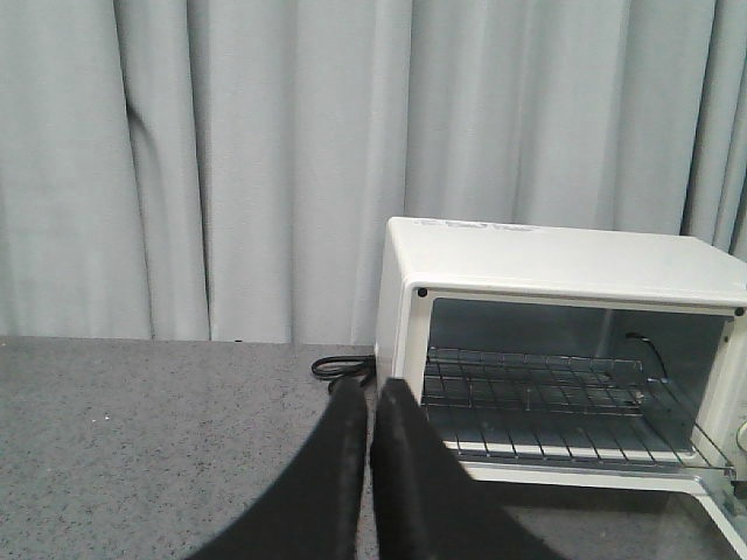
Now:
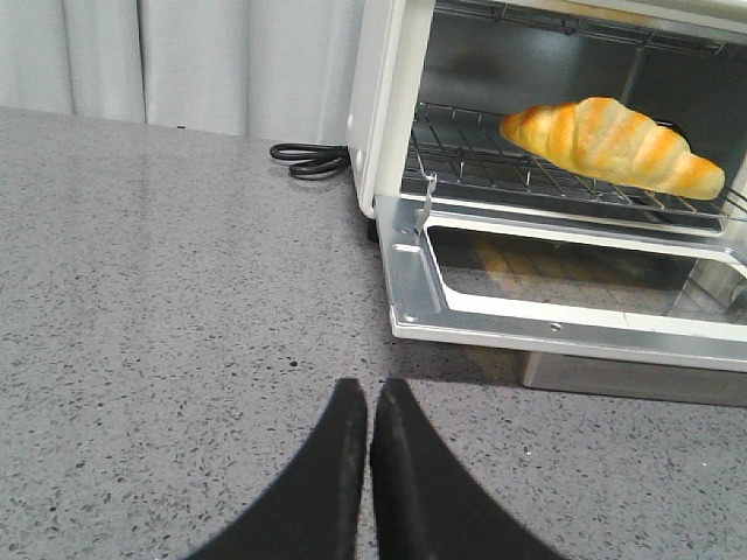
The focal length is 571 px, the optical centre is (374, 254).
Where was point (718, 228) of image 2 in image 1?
[691, 451]
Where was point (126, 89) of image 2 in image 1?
[194, 317]
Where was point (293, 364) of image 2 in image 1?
out of view
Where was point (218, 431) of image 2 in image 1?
out of view
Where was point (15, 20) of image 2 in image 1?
[108, 274]
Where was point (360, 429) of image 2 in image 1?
on the gripper
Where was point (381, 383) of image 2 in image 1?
out of view
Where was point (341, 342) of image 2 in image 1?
out of view
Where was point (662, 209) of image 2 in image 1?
[636, 445]
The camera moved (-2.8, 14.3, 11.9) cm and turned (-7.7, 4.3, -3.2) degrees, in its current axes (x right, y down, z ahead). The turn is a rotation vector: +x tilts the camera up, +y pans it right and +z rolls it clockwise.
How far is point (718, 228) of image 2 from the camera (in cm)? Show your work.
In image 1: (691, 451)
Lens distortion: small
With the camera's turn undone = (691, 451) rotated by (7.7, -4.3, 3.2) degrees = (618, 378)
Disparity in y = 378 - 228 = 150 px
Pixels from centre = 378 - 254 = 124 px
Depth = (focal length × move down - pixels from centre × move ahead) / disparity = (571 × 14.3 - 124 × 11.9) / 150 = (8165.3 - 1475.6) / 150 = 6689.7 / 150 = 44.6 cm
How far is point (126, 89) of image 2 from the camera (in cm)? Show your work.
In image 1: (194, 317)
Lens distortion: small
With the camera's turn undone = (194, 317) rotated by (7.7, -4.3, 3.2) degrees = (145, 229)
Disparity in y = 229 - 89 = 140 px
Pixels from centre = 229 - 254 = -25 px
Depth = (focal length × move down - pixels from centre × move ahead) / disparity = (571 × 14.3 - (-25) × 11.9) / 140 = (8165.3 - (-297.5)) / 140 = 8462.8 / 140 = 60.4 cm
